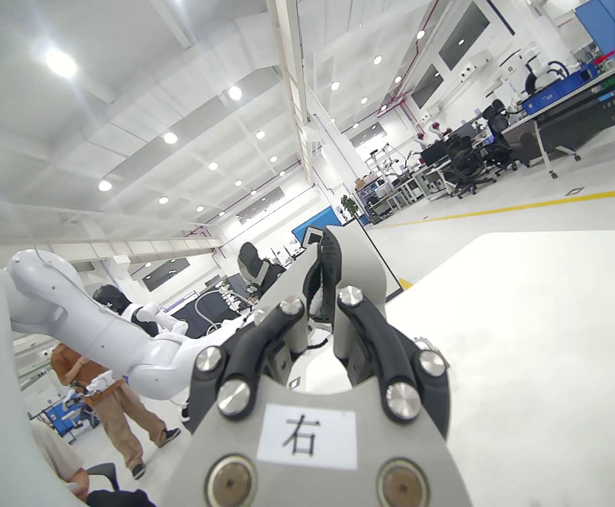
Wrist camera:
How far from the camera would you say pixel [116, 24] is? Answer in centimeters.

197.1

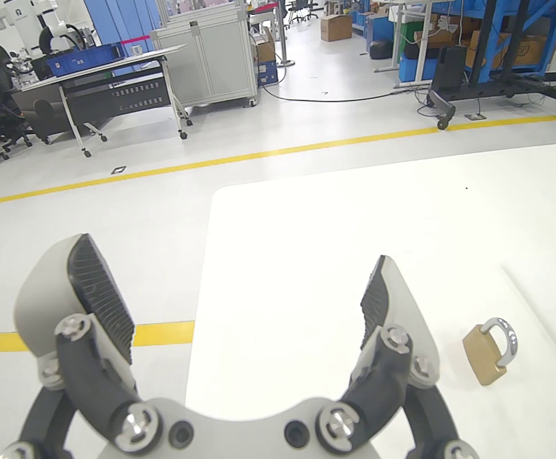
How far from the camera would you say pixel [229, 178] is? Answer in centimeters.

194.8

